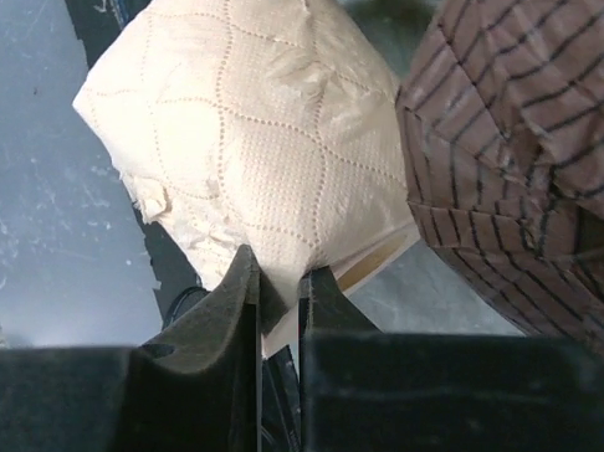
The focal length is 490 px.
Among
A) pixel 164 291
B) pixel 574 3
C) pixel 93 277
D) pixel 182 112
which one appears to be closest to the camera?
pixel 574 3

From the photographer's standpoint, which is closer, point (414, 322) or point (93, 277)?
point (414, 322)

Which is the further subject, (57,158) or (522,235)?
(57,158)

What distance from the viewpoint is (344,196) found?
12.7 centimetres

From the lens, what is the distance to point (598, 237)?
6.8 centimetres

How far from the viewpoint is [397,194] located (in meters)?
0.135

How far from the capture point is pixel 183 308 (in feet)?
1.205

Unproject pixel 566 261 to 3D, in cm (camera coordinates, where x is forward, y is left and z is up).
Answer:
(7.3, -4.0, -0.5)

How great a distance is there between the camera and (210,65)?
134 millimetres

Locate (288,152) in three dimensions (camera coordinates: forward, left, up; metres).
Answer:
(0.127, 0.003, 0.019)

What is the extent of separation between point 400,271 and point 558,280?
6.75 inches

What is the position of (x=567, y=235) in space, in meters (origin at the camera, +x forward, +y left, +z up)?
(0.070, -0.039, -0.001)

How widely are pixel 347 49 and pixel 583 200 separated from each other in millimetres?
95

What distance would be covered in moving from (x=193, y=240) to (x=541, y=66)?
0.380ft

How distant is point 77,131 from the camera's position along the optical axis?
14.61 inches

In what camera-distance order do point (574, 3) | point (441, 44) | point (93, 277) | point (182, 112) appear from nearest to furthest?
1. point (574, 3)
2. point (441, 44)
3. point (182, 112)
4. point (93, 277)

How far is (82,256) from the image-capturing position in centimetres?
43.7

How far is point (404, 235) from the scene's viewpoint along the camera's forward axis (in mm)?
147

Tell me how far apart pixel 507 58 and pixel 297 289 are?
6.3cm

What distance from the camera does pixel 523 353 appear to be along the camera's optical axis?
0.113ft

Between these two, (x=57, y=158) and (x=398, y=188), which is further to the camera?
(x=57, y=158)

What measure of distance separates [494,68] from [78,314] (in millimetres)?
497
